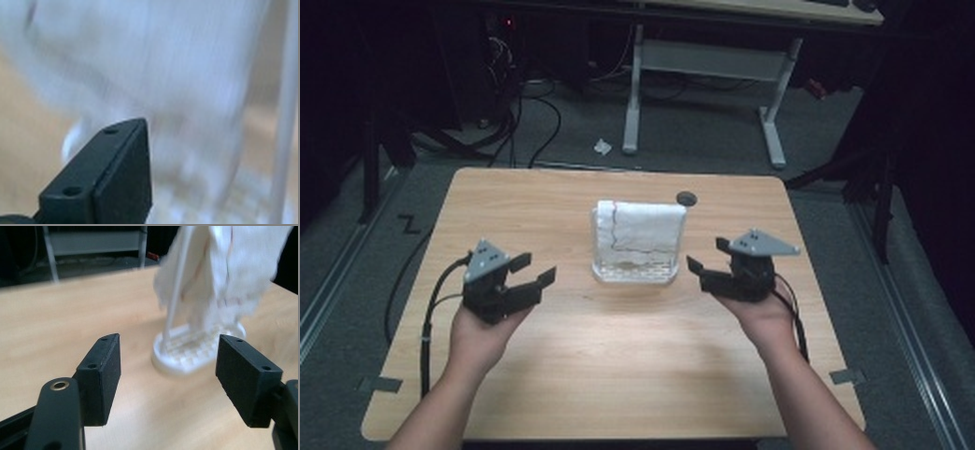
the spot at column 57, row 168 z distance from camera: 322 millimeters
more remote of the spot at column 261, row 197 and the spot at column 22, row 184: The spot at column 22, row 184
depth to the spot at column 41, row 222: 77 millimeters
